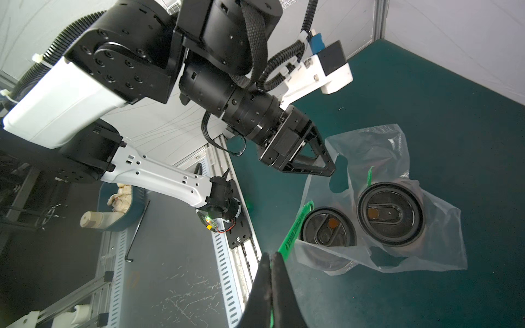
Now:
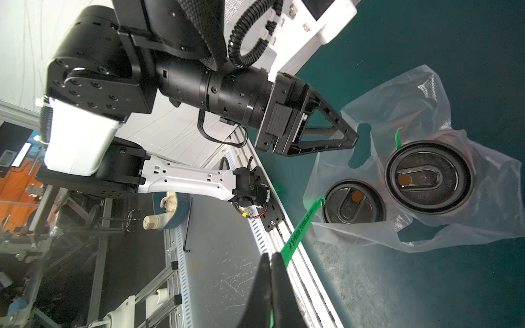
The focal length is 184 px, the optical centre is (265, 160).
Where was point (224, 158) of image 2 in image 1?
[199, 164]
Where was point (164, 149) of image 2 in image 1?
[133, 140]
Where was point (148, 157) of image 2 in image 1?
[124, 145]
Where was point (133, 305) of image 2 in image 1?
[34, 324]
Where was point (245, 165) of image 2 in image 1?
[220, 175]
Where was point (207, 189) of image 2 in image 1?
[180, 191]
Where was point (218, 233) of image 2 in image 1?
[174, 244]
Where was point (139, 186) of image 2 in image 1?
[106, 173]
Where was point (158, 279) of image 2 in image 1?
[81, 292]
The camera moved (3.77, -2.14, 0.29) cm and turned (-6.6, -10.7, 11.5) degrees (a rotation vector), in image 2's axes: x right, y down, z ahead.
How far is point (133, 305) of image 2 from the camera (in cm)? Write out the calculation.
Same point in image 1: (34, 324)
Lens distortion: small, but non-square pixels can throw off triangulation
Depth ≈ 77.6 cm
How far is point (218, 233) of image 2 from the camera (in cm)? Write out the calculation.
Same point in image 1: (174, 244)
Lens distortion: small, but non-square pixels can throw off triangulation
Depth ≈ 65.2 cm
